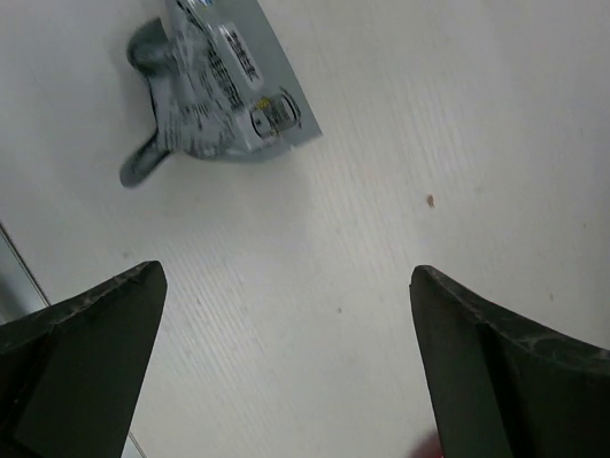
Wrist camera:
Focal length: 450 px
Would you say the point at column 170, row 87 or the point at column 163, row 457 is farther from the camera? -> the point at column 163, row 457
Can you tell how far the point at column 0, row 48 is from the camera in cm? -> 19.8 centimetres
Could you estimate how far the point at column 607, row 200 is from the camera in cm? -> 26.9 centimetres
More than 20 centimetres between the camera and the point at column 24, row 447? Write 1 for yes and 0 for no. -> 0
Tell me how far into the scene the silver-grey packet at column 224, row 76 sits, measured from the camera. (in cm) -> 20.1 centimetres
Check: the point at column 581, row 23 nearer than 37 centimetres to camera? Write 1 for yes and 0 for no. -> 1
